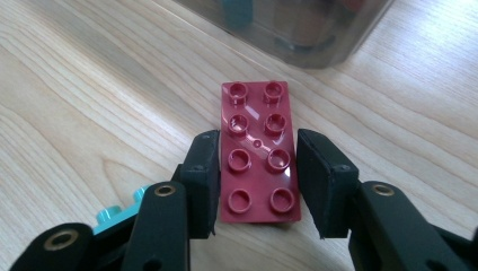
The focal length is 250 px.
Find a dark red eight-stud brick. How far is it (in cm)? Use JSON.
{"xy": [254, 130], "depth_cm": 9.6}
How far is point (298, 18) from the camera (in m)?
0.10
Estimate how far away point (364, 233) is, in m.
0.06
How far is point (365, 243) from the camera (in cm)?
6.3
